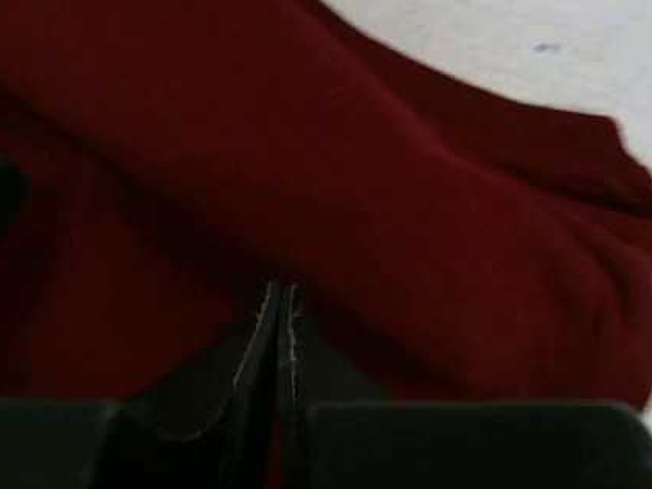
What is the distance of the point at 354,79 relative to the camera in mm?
153

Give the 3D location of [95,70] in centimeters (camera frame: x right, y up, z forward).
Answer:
(-5.6, 4.2, 14.5)

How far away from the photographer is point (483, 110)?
0.676 ft

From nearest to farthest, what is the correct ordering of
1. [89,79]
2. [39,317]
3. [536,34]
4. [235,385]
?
[235,385]
[89,79]
[39,317]
[536,34]

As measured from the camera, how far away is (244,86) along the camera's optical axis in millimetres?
148

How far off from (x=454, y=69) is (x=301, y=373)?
15.2 centimetres

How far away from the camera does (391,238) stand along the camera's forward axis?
147 mm

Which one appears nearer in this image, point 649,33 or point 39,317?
point 39,317

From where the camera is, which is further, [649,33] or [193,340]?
[649,33]

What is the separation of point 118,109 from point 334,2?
9.8 centimetres

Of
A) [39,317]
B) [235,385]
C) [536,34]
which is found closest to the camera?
[235,385]

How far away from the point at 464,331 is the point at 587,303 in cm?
3.0

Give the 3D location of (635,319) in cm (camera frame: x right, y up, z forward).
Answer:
(7.3, -1.7, 14.5)

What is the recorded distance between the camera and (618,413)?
36 mm

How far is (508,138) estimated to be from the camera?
20.5 cm

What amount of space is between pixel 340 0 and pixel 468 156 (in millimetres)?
70

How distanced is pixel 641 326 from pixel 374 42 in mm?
124

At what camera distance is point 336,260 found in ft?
0.489

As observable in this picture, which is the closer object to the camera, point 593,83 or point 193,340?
point 193,340

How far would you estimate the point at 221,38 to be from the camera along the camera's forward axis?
149 mm

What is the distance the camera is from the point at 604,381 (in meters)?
0.145

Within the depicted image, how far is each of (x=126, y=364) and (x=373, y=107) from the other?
10.2 cm

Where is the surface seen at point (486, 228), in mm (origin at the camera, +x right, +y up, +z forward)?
(39, 4, 149)
